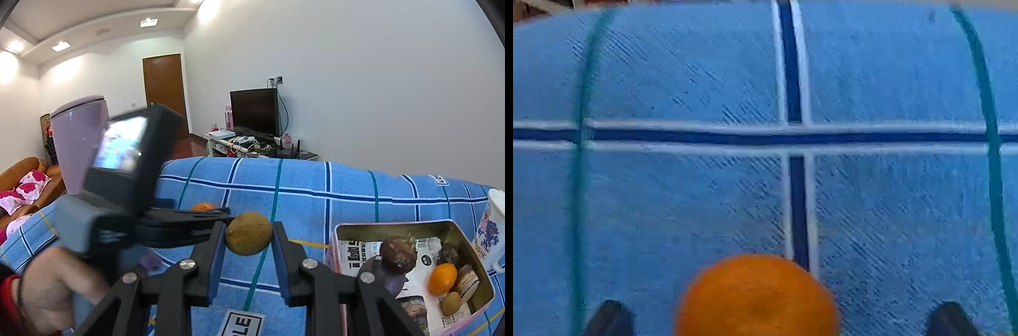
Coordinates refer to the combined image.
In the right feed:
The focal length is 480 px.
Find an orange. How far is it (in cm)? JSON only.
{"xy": [757, 331], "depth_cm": 12.1}
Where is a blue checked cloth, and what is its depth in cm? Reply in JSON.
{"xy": [693, 191], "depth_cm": 16.1}
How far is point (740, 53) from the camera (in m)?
0.176
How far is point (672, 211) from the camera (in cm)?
15.9
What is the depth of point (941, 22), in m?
0.184
